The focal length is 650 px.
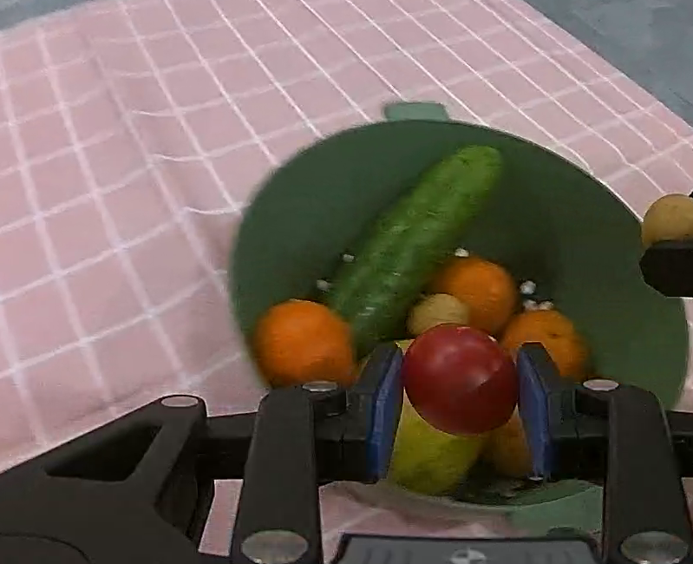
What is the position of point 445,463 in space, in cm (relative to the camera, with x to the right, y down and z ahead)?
(3.6, 7.1, 24.2)

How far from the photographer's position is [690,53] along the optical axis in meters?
1.390

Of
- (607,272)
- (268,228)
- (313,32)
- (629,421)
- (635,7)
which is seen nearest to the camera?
(629,421)

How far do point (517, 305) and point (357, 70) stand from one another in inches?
8.90

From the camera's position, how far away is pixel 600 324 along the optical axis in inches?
12.11

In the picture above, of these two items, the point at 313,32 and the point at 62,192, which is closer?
the point at 62,192

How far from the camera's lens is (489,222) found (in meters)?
0.343

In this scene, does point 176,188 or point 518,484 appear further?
point 176,188

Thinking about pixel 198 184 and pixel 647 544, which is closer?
pixel 647 544

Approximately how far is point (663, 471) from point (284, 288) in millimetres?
229

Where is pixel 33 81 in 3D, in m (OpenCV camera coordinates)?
(-0.235, -0.135, 0.419)

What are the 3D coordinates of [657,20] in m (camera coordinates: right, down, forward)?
(0.810, -0.687, 1.466)

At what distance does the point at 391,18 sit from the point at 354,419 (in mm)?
471

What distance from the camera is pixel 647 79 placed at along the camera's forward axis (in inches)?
50.23

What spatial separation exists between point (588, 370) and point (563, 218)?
0.263 ft

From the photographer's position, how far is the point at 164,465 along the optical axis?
87mm

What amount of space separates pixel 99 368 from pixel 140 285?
5.2 centimetres

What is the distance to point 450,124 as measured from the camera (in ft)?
1.026

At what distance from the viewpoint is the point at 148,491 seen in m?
0.078

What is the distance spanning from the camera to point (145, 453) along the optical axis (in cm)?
9.9

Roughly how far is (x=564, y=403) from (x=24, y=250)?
1.034 ft

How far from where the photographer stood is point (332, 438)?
0.114 metres

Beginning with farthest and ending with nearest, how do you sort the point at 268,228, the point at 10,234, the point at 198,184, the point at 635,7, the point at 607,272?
1. the point at 635,7
2. the point at 198,184
3. the point at 10,234
4. the point at 607,272
5. the point at 268,228
